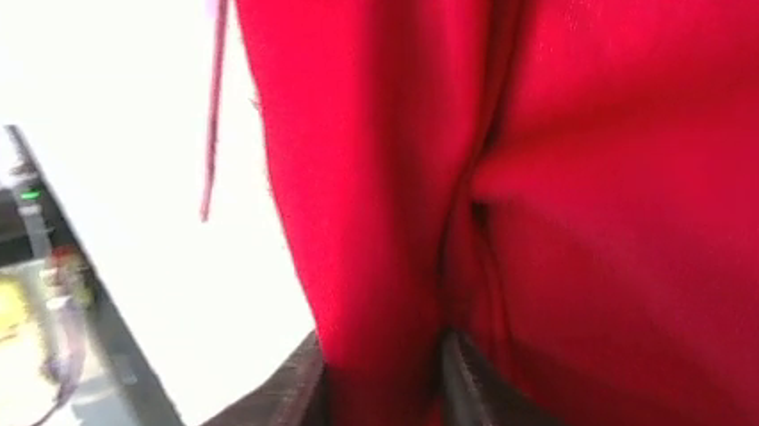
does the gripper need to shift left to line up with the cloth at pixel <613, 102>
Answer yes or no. no
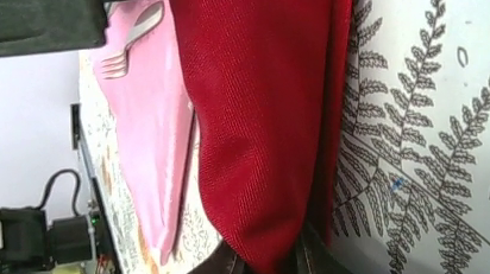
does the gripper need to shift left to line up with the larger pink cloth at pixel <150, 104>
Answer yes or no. yes
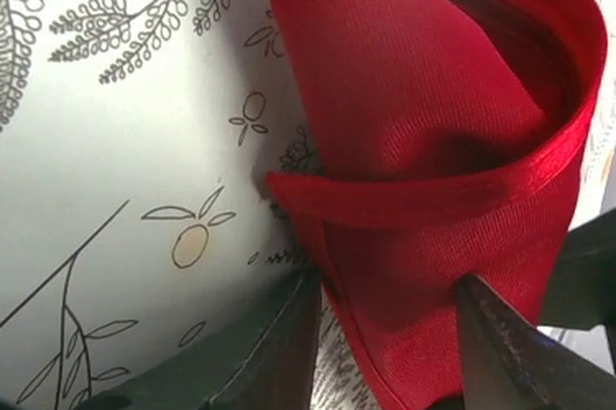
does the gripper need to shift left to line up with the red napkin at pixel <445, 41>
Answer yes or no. no
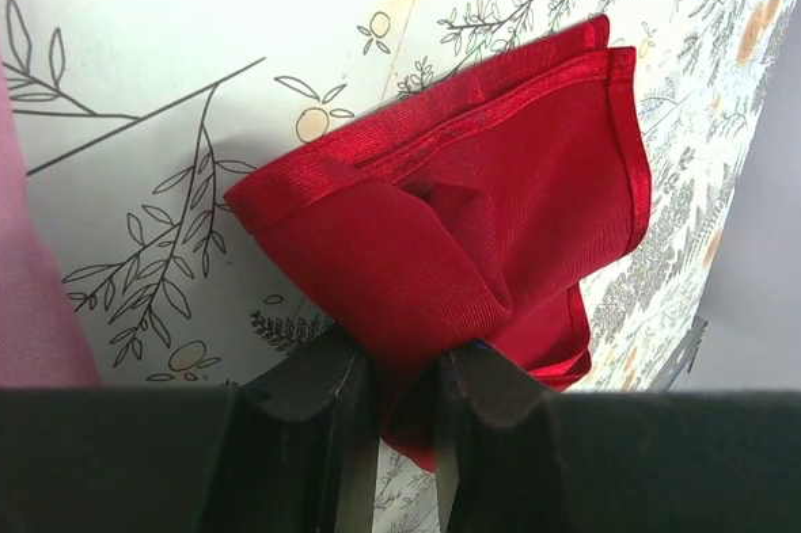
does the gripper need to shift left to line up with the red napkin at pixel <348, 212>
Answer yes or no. yes
